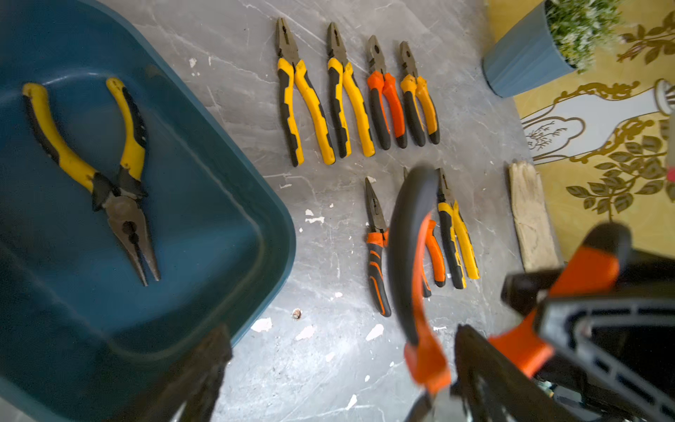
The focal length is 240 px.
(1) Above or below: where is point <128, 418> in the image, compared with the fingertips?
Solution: Point <128, 418> appears below the fingertips in the image.
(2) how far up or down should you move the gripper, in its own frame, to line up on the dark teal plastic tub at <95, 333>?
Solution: The TCP, moving up or down in the tool frame to center on the dark teal plastic tub at <95, 333>, needs to go 6.9 cm down.
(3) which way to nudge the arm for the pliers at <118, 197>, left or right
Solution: To grasp the pliers at <118, 197>, the jaws have to slide left.
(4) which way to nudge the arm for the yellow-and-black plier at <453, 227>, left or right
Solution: To grasp the yellow-and-black plier at <453, 227>, the jaws have to slide right.
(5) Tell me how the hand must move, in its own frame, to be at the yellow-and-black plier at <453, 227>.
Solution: In the gripper's own frame, the offset from the fingertips to the yellow-and-black plier at <453, 227> is 18.0 cm to the right, 11.0 cm down and 25.3 cm forward.
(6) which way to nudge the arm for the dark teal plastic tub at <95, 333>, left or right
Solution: To grasp the dark teal plastic tub at <95, 333>, the jaws have to slide left.
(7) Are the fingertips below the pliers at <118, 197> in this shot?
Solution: Yes.
